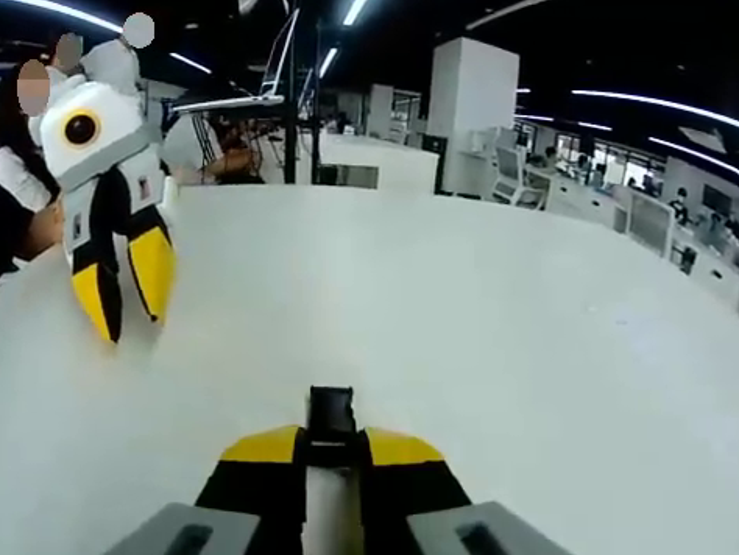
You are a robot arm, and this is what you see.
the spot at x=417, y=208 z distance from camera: 53.2 cm.
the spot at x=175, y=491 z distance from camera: 8.8 cm.
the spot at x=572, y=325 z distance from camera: 24.4 cm.
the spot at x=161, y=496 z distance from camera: 8.4 cm.
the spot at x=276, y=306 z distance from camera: 21.8 cm.
